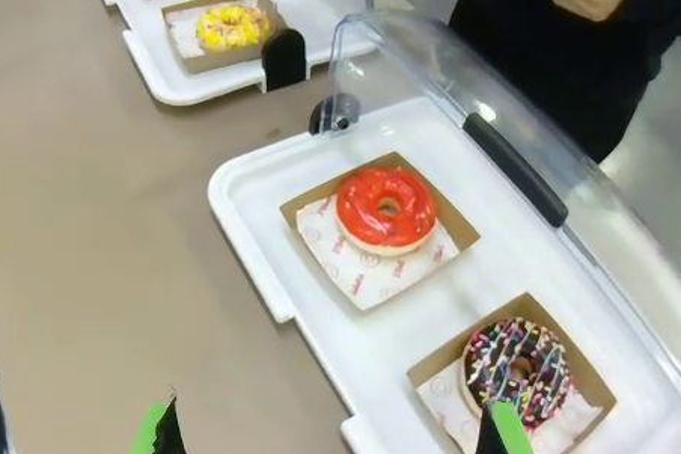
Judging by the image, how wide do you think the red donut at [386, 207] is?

9.3 cm

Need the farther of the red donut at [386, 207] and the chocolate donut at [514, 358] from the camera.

The red donut

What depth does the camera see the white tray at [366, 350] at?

45.5 cm

